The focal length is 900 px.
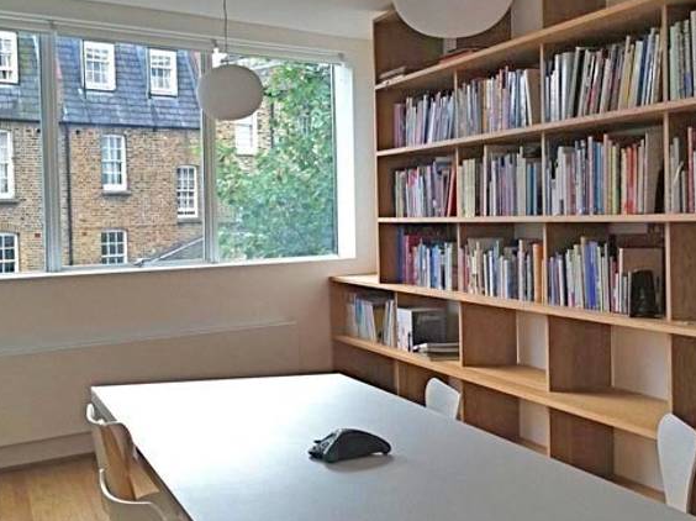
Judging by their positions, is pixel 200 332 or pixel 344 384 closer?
pixel 344 384

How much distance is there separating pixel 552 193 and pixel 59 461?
3.08m

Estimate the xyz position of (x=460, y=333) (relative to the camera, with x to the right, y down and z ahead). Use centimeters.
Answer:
(59, 38, 471)

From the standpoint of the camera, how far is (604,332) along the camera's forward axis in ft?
13.4

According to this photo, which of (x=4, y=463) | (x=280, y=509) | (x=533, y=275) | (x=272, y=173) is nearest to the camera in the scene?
(x=280, y=509)

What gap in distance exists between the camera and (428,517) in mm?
1887

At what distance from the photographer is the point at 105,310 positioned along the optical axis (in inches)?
204

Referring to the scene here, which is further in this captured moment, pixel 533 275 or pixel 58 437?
pixel 58 437

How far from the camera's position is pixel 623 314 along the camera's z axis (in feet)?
11.7

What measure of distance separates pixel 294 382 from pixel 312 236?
2.73 m

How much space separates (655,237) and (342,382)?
139 cm

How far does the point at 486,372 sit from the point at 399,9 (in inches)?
98.0

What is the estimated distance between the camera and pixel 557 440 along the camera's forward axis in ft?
13.3

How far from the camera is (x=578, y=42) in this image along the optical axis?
3923mm

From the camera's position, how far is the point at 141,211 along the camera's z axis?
5401 mm

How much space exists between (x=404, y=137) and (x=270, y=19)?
1.16m

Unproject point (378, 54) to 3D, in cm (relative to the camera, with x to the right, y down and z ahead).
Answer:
(18, -122, 533)

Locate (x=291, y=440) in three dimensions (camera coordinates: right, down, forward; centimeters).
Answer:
(-16, 51, 256)

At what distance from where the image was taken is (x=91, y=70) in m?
5.22

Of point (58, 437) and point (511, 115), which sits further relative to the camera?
point (58, 437)

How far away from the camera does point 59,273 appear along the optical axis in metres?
5.07

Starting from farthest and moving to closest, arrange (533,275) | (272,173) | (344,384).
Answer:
1. (272,173)
2. (533,275)
3. (344,384)

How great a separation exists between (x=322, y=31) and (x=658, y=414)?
3.48 metres
